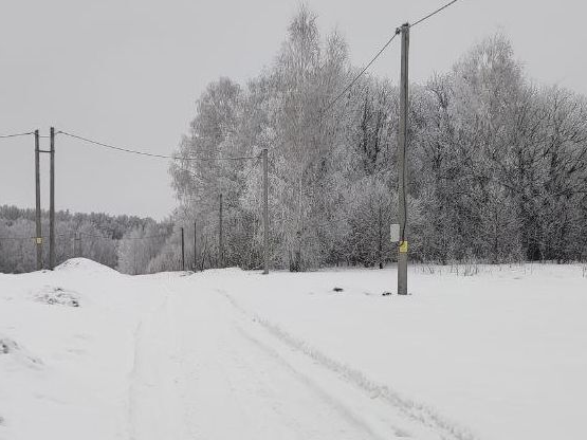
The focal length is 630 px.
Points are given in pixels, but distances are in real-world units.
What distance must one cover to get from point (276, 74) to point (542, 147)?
14.1 meters

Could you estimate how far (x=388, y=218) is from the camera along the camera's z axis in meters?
34.3

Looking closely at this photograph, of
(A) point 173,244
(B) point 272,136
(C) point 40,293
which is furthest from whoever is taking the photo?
(A) point 173,244

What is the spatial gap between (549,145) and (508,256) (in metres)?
6.07

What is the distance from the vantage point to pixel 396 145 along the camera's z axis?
3699 cm

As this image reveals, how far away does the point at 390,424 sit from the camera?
5766 millimetres

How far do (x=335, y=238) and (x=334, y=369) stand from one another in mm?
25843

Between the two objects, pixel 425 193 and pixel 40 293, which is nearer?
pixel 40 293

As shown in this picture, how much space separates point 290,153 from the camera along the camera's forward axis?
33.7 meters

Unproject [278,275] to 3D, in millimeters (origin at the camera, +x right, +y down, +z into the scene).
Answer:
(-792, 2590, 29964)

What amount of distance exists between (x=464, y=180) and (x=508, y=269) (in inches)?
287

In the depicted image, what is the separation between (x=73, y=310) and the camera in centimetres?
1188

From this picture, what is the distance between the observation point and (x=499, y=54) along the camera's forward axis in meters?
35.6

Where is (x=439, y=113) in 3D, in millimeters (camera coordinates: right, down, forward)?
(7954, -6049, 38007)

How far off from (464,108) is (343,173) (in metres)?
7.53

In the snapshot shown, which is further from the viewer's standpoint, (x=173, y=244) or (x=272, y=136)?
(x=173, y=244)

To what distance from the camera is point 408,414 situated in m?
6.14

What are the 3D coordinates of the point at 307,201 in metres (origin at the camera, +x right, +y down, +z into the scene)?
(0.58, -0.98, 33.51)

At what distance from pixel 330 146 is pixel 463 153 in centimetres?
746

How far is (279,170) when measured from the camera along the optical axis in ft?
113

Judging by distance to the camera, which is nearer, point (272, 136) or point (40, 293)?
point (40, 293)

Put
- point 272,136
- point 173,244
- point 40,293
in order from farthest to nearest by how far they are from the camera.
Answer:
point 173,244 → point 272,136 → point 40,293

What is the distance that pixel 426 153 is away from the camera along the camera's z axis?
124 ft
